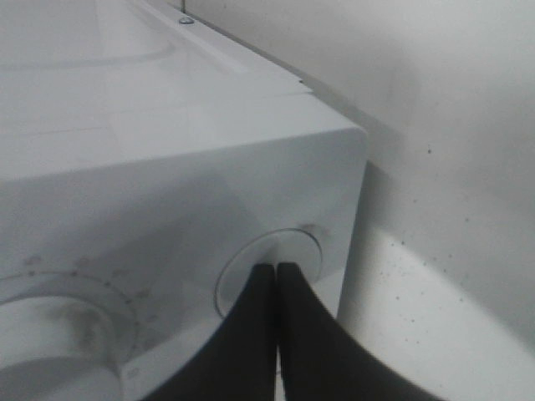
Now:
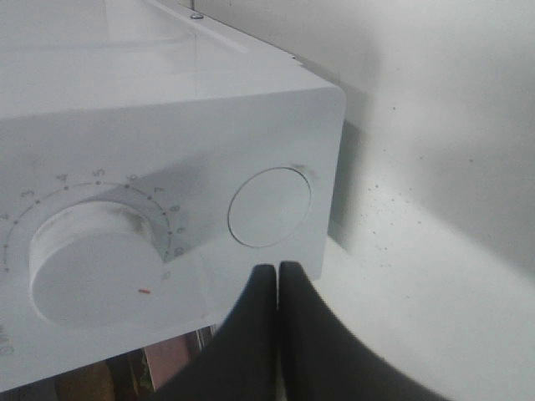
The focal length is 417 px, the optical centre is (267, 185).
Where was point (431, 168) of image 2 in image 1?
[483, 236]
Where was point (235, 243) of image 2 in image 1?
hidden
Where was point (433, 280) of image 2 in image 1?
[480, 376]
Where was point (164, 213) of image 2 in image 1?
[127, 301]
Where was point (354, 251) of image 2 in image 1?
[371, 314]
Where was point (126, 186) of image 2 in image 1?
[73, 274]
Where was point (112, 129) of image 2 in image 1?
[46, 202]
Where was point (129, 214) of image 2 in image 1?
[76, 314]
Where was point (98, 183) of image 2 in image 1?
[32, 274]
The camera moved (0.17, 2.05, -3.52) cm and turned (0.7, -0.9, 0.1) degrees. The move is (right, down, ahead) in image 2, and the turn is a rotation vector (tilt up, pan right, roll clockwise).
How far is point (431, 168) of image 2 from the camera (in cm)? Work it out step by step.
Match in image 1: (483, 236)
Lens distortion: small
Corrected for the turn = (483, 236) rotated by (-0.7, 0.9, -0.1) degrees = (492, 241)
Disparity in y = 241 − 168 = 73 px
Pixels from centre = 241 − 185 = 56 px
Depth = (focal length × move down − pixels from centre × move ahead) ÷ disparity = (417 × 2.05 − 56 × (-3.52)) ÷ 73 = (854.85 − (-197.12)) ÷ 73 = 1051.97 ÷ 73 = 14.4 cm
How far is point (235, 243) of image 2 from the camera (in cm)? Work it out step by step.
Match in image 1: hidden, so can't triangulate
Depth ≈ 15.8 cm
